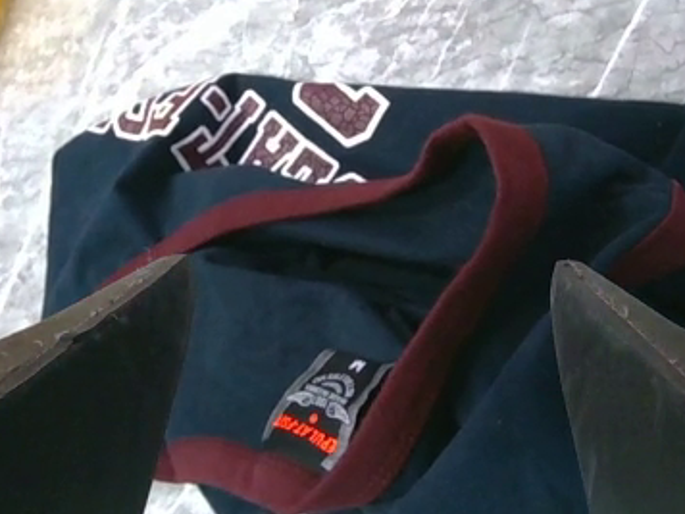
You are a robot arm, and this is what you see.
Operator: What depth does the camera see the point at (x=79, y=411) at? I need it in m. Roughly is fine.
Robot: 0.10m
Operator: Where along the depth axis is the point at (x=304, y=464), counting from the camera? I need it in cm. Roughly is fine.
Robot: 24cm
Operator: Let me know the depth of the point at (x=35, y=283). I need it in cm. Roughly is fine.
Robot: 48cm
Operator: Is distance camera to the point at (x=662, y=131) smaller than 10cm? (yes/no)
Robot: no
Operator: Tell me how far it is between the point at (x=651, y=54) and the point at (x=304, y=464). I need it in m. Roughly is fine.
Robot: 0.21m
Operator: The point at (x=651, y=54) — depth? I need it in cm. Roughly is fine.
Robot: 30cm
